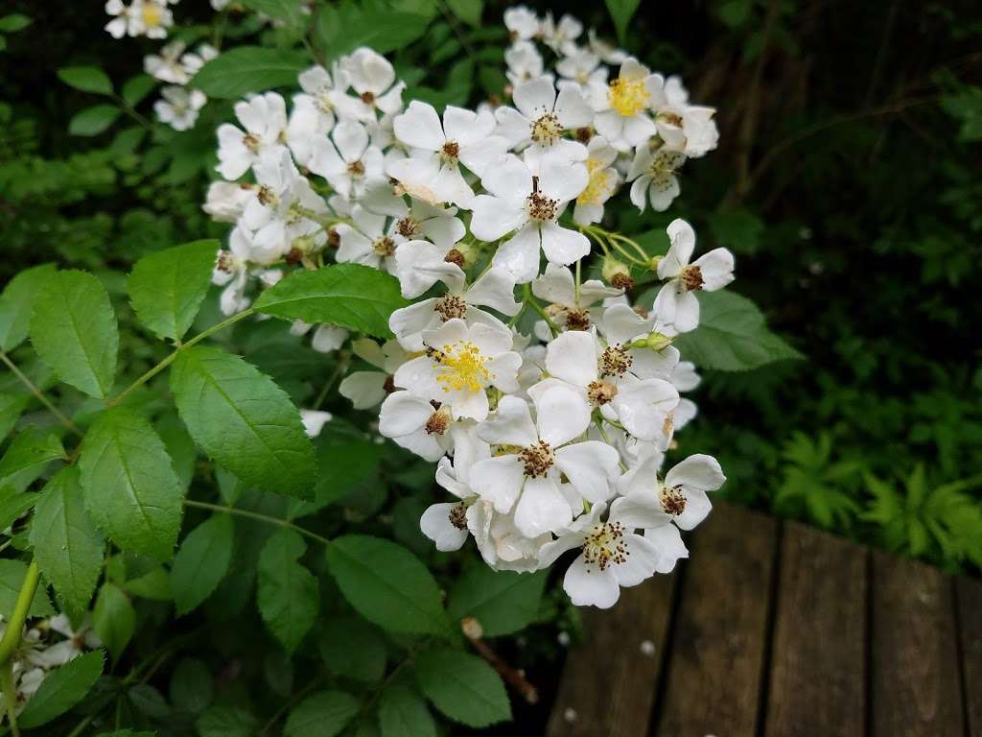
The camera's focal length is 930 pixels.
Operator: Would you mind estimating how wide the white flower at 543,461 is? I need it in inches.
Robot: around 1.0 in
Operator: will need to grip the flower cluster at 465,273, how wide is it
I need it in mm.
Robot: around 87 mm
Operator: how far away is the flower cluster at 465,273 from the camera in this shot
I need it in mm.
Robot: around 179 mm
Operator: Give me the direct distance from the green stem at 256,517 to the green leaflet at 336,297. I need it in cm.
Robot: around 7.4 cm
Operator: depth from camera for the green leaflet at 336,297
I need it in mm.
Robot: around 169 mm
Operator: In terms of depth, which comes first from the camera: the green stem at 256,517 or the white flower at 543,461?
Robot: the white flower
